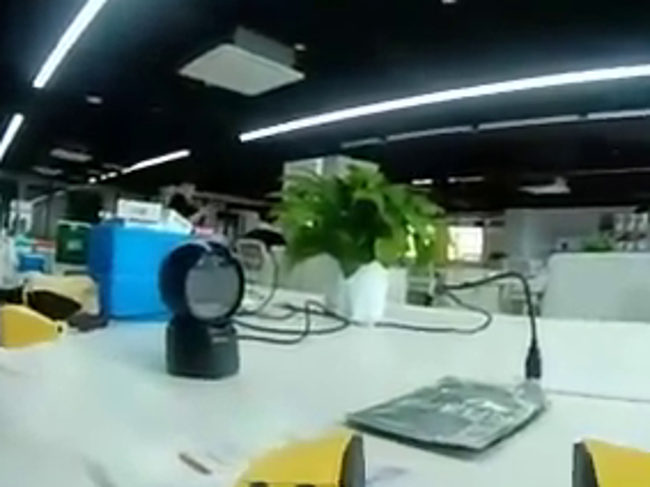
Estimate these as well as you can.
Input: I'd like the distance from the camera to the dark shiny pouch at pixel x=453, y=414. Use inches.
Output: 13.7 in.
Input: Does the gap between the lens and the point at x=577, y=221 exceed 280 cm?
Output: Yes.
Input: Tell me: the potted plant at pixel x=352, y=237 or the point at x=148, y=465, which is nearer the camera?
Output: The point at x=148, y=465.
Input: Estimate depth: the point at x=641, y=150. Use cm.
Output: 464.6 cm.
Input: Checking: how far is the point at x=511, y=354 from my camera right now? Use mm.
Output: 607 mm.
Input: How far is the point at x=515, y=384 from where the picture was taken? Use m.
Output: 0.450 m.
